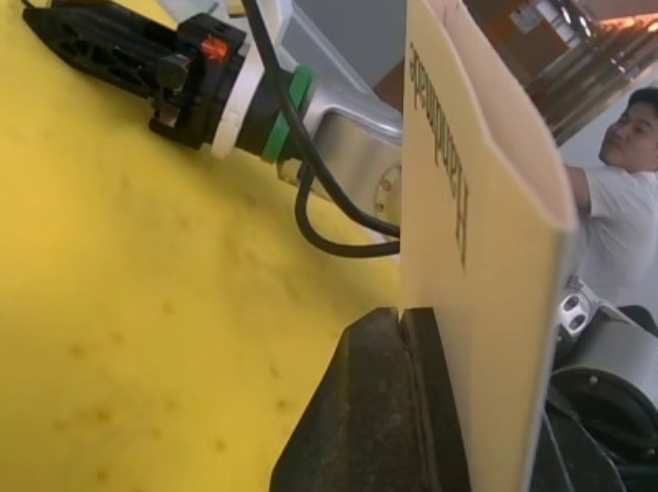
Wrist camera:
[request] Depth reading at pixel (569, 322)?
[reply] 33.5 centimetres
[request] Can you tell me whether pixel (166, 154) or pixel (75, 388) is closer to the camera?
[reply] pixel (75, 388)
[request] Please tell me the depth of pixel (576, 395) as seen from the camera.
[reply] 31.9 centimetres
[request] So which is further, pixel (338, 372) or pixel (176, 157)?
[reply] pixel (176, 157)
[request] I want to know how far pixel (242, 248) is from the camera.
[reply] 32.3 centimetres
